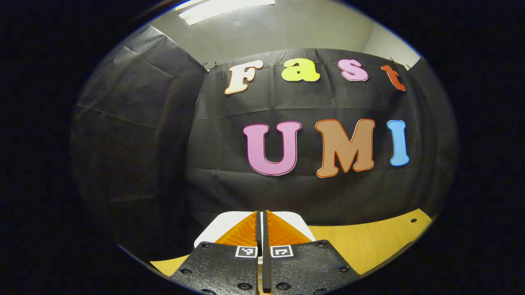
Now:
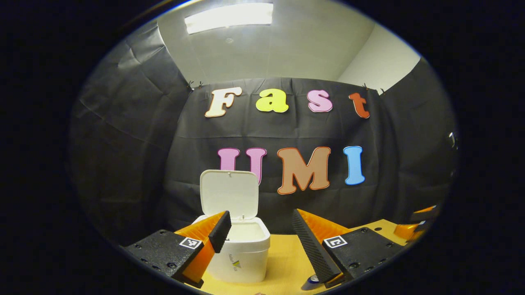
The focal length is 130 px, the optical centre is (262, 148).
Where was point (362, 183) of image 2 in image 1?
[406, 165]
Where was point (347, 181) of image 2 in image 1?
[392, 161]
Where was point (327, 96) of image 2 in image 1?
[360, 66]
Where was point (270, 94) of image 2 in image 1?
[296, 63]
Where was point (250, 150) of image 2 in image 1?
[281, 125]
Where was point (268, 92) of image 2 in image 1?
[294, 62]
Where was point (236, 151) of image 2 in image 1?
[265, 127]
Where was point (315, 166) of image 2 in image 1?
[359, 141]
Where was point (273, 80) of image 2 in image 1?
[296, 51]
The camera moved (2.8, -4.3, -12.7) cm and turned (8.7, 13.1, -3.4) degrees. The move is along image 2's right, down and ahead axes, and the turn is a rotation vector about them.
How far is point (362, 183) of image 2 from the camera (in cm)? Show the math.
Match in image 1: (406, 165)
Lens distortion: too large to triangulate
Depth: about 63.3 cm
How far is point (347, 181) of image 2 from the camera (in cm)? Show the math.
Match in image 1: (392, 161)
Lens distortion: too large to triangulate
Depth: about 67.1 cm
